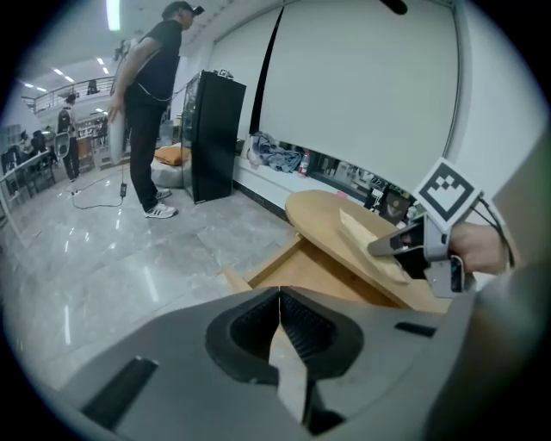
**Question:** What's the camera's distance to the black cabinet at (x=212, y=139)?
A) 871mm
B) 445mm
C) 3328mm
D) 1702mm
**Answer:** A)

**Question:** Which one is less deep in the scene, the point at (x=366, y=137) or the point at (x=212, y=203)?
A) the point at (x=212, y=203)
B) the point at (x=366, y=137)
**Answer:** B)

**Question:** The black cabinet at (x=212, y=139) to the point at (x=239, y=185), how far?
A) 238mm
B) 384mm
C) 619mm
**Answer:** C)

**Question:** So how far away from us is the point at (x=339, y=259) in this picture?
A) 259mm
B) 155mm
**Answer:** A)

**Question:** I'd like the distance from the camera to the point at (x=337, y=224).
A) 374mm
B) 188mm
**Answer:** A)

